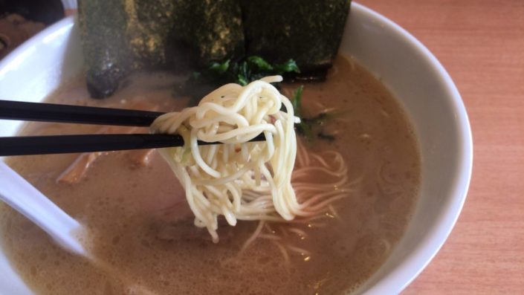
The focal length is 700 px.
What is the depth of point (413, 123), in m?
0.305
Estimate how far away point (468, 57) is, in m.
0.348
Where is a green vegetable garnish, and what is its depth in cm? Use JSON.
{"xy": [233, 75], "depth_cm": 33.0}
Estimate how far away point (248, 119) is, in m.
0.240
